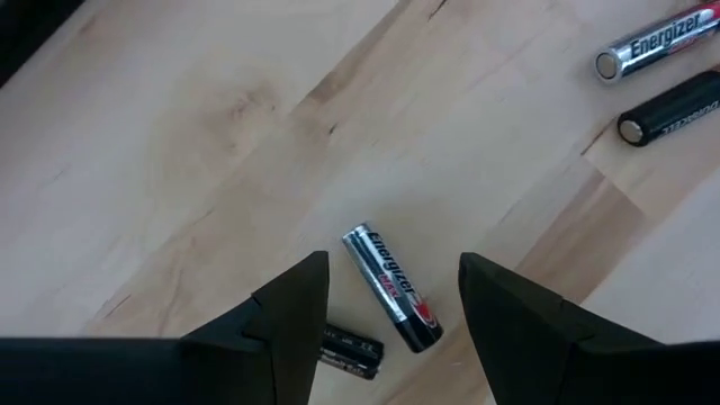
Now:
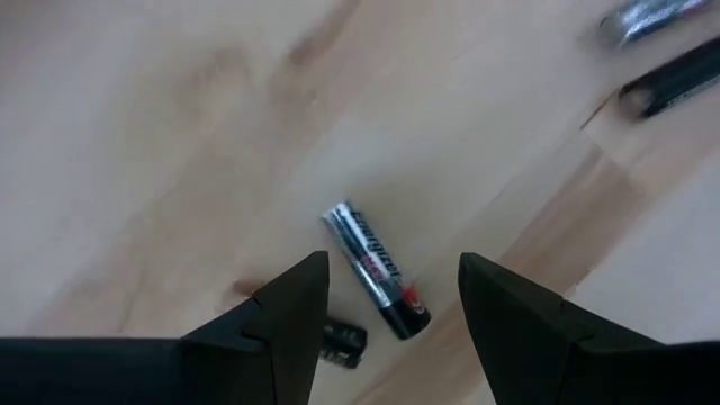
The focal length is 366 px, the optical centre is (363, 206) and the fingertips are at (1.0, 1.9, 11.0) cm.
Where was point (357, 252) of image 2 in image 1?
[374, 271]
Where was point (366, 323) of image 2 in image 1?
[382, 336]
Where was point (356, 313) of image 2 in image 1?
[373, 327]
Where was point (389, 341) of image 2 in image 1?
[404, 354]
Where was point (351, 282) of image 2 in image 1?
[368, 299]
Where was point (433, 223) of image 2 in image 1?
[444, 243]
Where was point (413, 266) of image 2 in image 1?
[426, 284]
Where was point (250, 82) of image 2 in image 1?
[277, 119]
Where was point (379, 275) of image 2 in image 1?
[394, 291]
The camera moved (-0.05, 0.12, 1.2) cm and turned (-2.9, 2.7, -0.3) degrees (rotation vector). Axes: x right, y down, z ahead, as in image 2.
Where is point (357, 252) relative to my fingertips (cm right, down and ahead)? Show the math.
Same point in image 1: (374, 271)
Lens distortion: small
Without the rotation = (374, 271) rotated by (2.9, -2.7, 0.3) degrees = (356, 252)
Parallax in x = 356 − 357 = -1 px, too small to triangulate
Depth by eye ≈ 12.0 cm
Right of the camera = (x − centre x) × depth ÷ focal length = (357 − 363) × 12.0 ÷ 366 = -0.2 cm
Down from the camera = (y − centre y) × depth ÷ focal length = (252 − 206) × 12.0 ÷ 366 = 1.5 cm
From the fingertips = (right, down, depth) − fingertips = (-0.2, 1.5, 12.0) − (1.0, 1.9, 11.0) = (-1.2, -0.4, 1.0) cm
Would closing now pinch that exact spot? maybe
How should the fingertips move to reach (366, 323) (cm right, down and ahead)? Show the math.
Same point in image 1: (382, 336)
Lens distortion: small
Without the rotation = (382, 336) rotated by (2.9, -2.7, 0.3) degrees = (364, 315)
Parallax in y = 315 − 323 = -8 px, too small to triangulate
Depth by eye ≈ 13.0 cm
Right of the camera = (x − centre x) × depth ÷ focal length = (366 − 363) × 13.0 ÷ 366 = 0.1 cm
Down from the camera = (y − centre y) × depth ÷ focal length = (323 − 206) × 13.0 ÷ 366 = 4.2 cm
From the fingertips = (right, down, depth) − fingertips = (0.1, 4.2, 13.0) − (1.0, 1.9, 11.0) = (-0.9, 2.3, 2.0) cm
Would closing now pinch that exact spot? no
